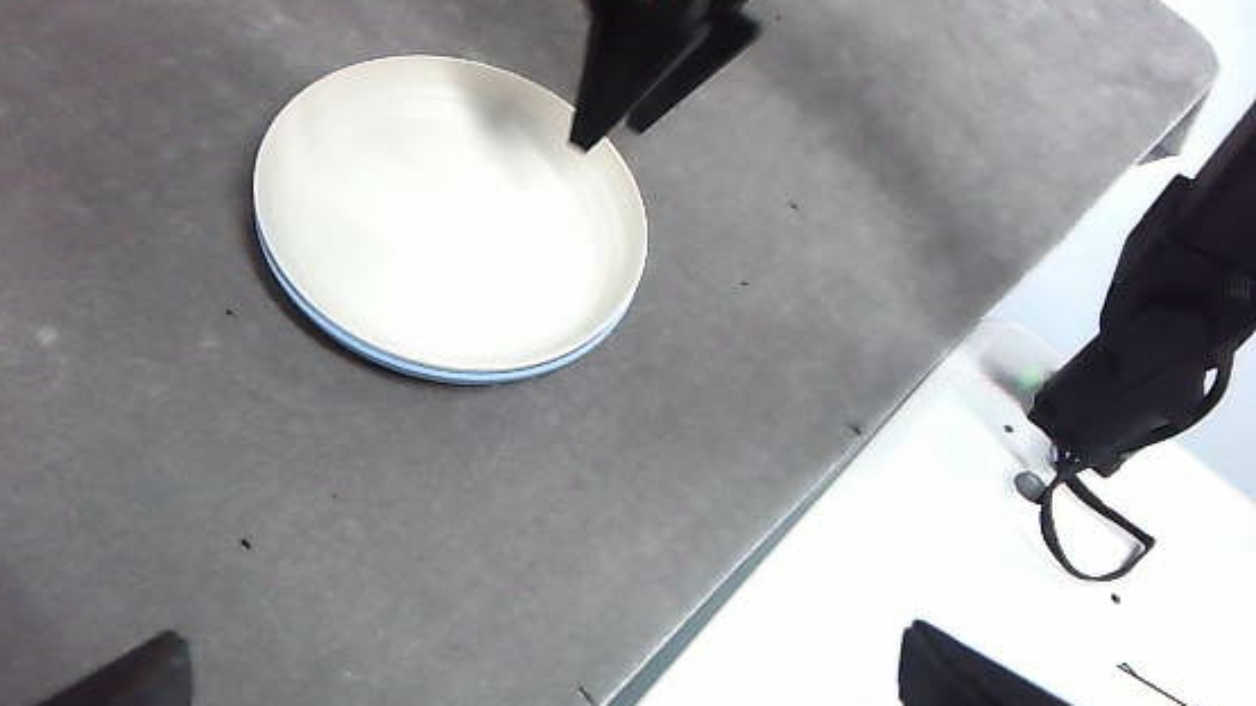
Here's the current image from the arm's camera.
Operator: Determine the physical width of the plates seen at (444, 204).
Robot: 20.6 cm
Operator: what depth is the plates seen at (444, 204) at
Robot: 55.6 cm
